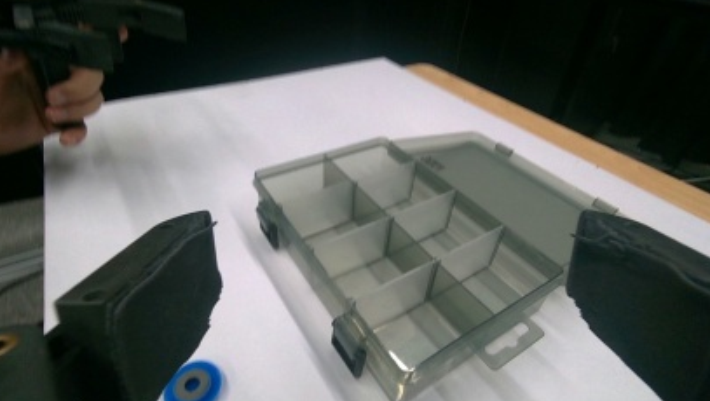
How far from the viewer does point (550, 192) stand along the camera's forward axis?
1.193 feet

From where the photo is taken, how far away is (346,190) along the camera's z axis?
0.980ft

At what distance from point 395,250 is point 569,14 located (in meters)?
1.361

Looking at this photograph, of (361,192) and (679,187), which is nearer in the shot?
(361,192)

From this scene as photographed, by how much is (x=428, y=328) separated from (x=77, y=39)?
0.952 ft

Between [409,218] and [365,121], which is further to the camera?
[365,121]

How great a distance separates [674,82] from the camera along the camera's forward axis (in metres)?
1.572

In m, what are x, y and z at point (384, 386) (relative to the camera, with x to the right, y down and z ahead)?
(0.016, 0.102, 0.208)

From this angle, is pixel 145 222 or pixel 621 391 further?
pixel 145 222

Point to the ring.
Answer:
(194, 386)

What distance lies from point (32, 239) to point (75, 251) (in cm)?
111.7

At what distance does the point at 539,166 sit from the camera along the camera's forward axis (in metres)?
0.412

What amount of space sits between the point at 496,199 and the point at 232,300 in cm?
24.3

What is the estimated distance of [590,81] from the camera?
1.351 metres

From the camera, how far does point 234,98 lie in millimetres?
509

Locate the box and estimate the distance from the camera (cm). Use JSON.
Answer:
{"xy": [407, 253], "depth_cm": 26.5}

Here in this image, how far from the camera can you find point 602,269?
0.076m

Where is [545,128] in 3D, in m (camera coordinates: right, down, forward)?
(0.262, -0.100, 0.519)

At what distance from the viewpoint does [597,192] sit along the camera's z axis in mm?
377
